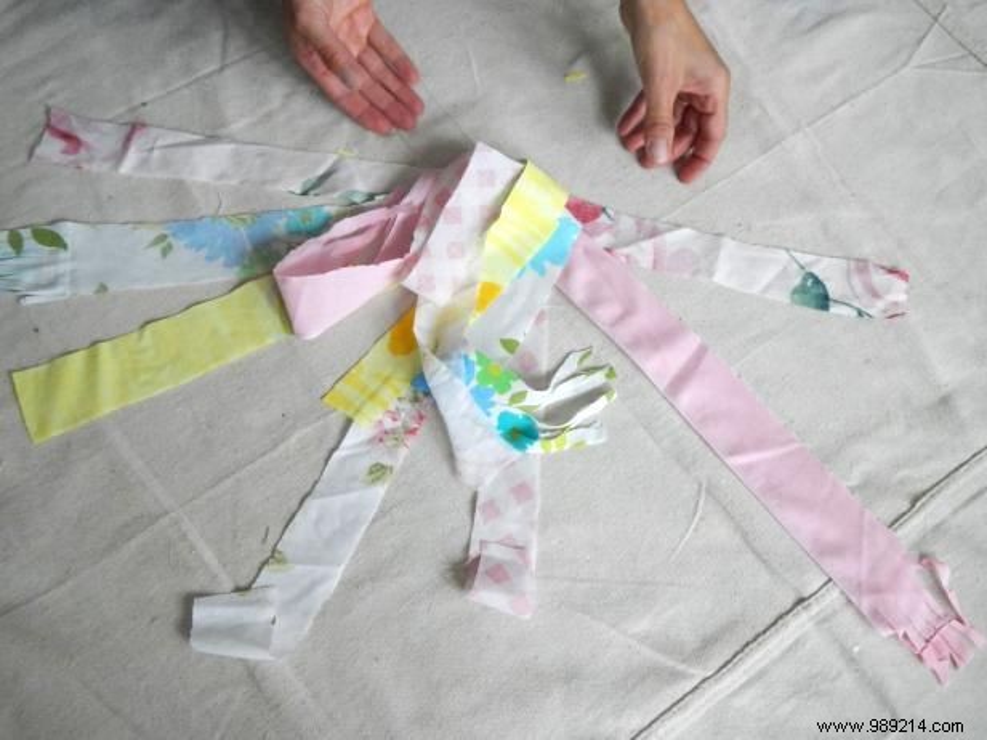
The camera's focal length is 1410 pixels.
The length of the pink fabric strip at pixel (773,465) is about 56 centimeters.
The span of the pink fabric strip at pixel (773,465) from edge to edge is 6 centimeters.
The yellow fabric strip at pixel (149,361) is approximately 6 centimeters in width.
